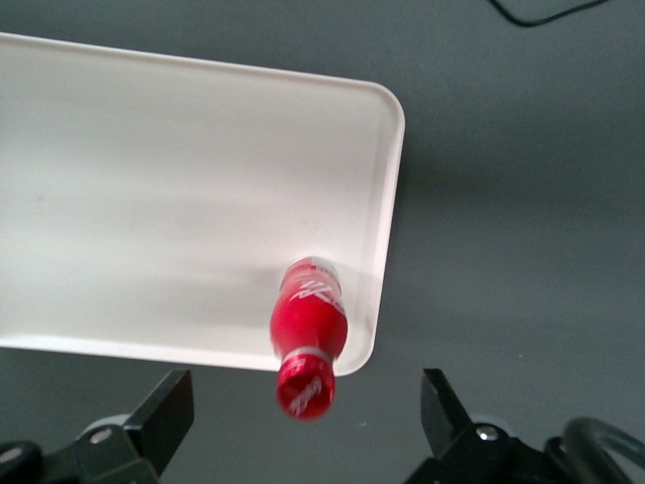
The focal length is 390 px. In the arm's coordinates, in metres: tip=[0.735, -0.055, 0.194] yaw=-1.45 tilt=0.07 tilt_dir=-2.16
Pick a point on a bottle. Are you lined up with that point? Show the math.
Bottle: at (307, 337)
Where the gripper would land: (303, 349)
Offset right in the image ≈ 0.002 m
Offset up in the image ≈ 0.000 m
Image right, in the arm's axes = (cos(yaw), sin(yaw)) = (cos(-1.45), sin(-1.45)) = (0.121, -0.993)
Image up, in the arm's axes = (-sin(yaw), cos(yaw)) = (0.993, 0.121)
Move = offset right × image right + offset up × image up = 0.002 × (0.121, -0.993) + 0.000 × (0.993, 0.121) = (0.000, -0.002) m
New position = tip + move = (0.735, -0.055) + (0.000, -0.002) = (0.735, -0.057) m
Length of the move = √(0.000² + (-0.002)²) = 0.002 m
Lined up (within 0.02 m)? 0.002 < 0.02, so yes
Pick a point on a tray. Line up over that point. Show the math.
Tray: at (152, 202)
Where the gripper would land: (303, 349)
Offset right in the image ≈ -0.127 m
Offset up in the image ≈ 0.059 m
Image right, in the arm's axes = (cos(yaw), sin(yaw)) = (cos(-1.45), sin(-1.45)) = (0.121, -0.993)
Image up, in the arm's axes = (-sin(yaw), cos(yaw)) = (0.993, 0.121)
Move = offset right × image right + offset up × image up = -0.127 × (0.121, -0.993) + 0.059 × (0.993, 0.121) = (0.043, 0.133) m
New position = tip + move = (0.735, -0.055) + (0.043, 0.133) = (0.778, 0.078) m
Length of the move = √(0.043² + 0.133²) = 0.140 m
Lined up to begin with (within 0.02 m)? 0.140 ≥ 0.02, so no
